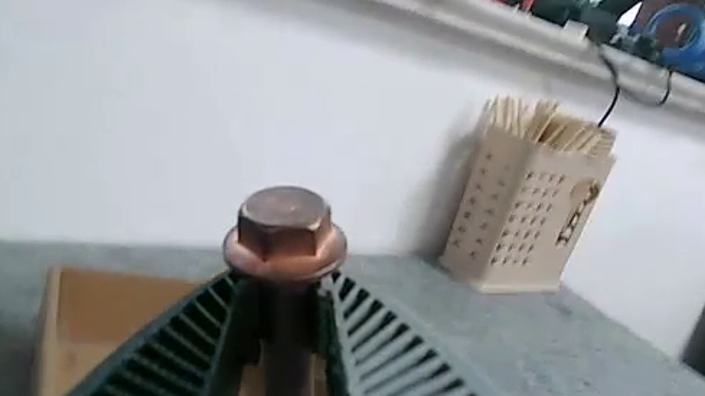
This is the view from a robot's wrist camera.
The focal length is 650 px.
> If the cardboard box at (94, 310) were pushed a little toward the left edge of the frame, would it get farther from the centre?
yes
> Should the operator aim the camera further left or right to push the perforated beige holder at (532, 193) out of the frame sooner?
left
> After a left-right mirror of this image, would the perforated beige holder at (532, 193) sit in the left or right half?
left
